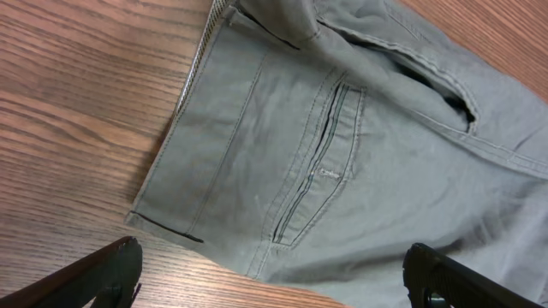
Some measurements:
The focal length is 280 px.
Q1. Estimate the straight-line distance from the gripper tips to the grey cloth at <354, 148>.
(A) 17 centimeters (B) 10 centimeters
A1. A

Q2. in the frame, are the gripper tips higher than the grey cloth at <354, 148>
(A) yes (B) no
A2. B

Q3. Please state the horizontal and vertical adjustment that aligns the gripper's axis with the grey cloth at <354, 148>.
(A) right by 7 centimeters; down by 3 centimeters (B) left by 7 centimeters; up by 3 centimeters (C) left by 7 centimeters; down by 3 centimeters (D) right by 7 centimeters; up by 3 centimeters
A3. A

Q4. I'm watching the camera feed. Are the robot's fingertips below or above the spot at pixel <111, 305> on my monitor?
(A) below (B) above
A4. B

